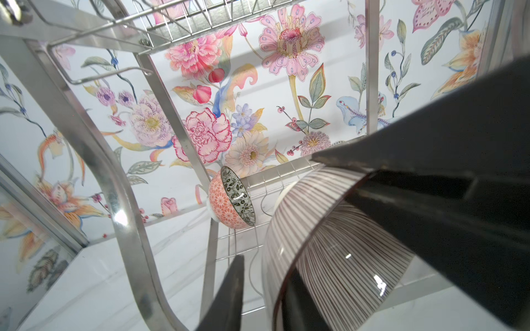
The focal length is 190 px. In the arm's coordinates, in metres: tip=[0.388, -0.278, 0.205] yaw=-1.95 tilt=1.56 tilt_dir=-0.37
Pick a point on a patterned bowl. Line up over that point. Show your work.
Patterned bowl: pixel (225, 203)
Where the gripper would land: (262, 266)
Error right in the picture ≈ -0.084 m
Error up in the picture ≈ 0.169 m
Picture right, in the arm's axes = (cos(yaw), sin(yaw)) = (cos(-1.95), sin(-1.95)) = (-0.370, -0.929)
Picture up, in the arm's axes = (-sin(yaw), cos(yaw)) = (0.929, -0.370)
Move = error right × picture right + error up × picture up = -0.084 × (-0.370, -0.929) + 0.169 × (0.929, -0.370) = (0.188, 0.016) m
New position = tip + move = (0.388, -0.278) + (0.188, 0.016) = (0.576, -0.262) m
Length of the move = √(0.188² + 0.016²) = 0.189 m
Lined up before moving (within 0.02 m)? 0.189 ≥ 0.02, so no
